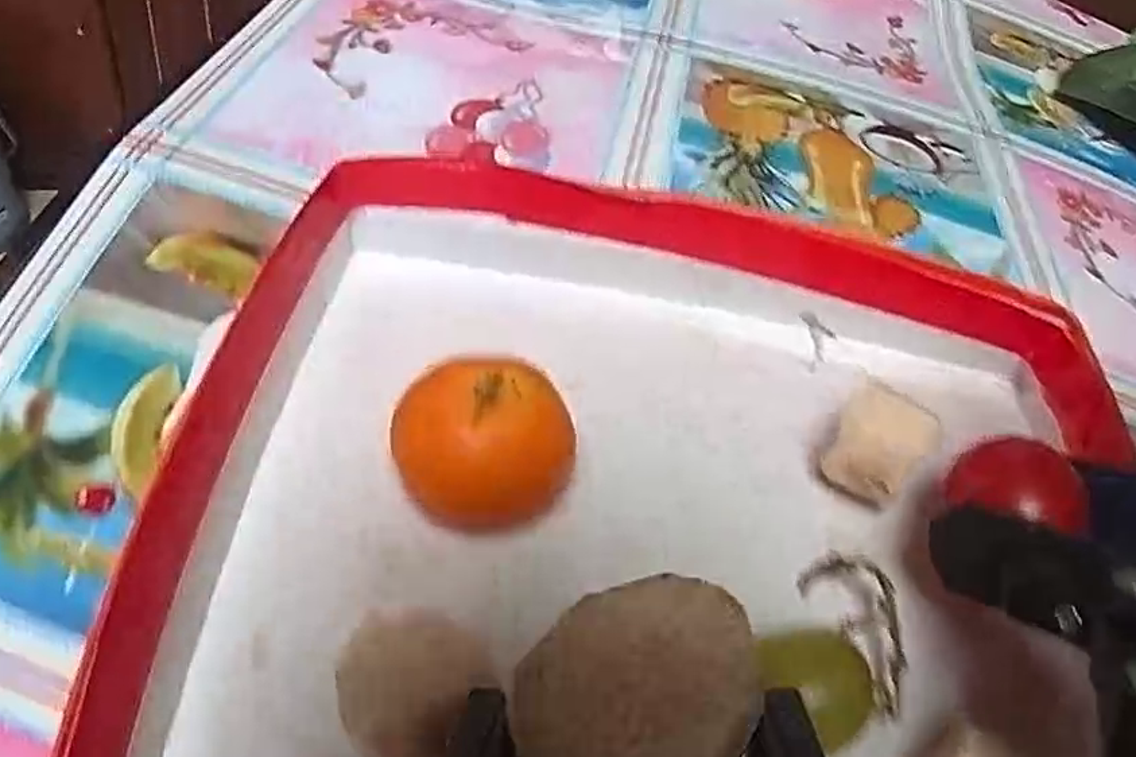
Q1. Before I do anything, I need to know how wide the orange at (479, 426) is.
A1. approx. 3.4 centimeters

